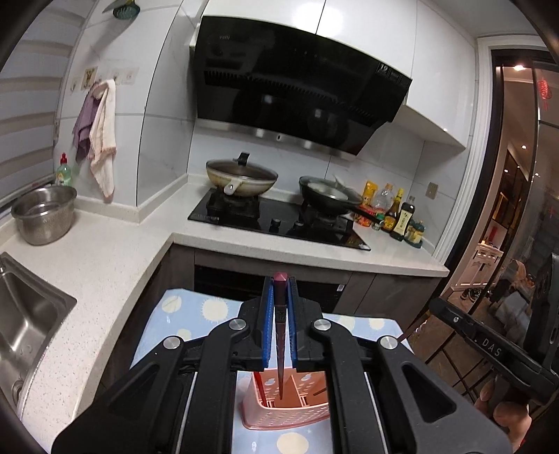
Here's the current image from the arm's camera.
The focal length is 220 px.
From where the camera stands, is the white counter at 104,251 or the spot at 276,267 closer? Format: JSON
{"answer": "white counter at 104,251"}
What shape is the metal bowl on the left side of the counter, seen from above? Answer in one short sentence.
The metal bowl is round.
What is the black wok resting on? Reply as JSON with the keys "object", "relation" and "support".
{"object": "black wok", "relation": "on", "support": "black stove"}
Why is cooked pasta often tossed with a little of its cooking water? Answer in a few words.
To help the sauce cling
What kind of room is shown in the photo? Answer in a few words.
A kitchen
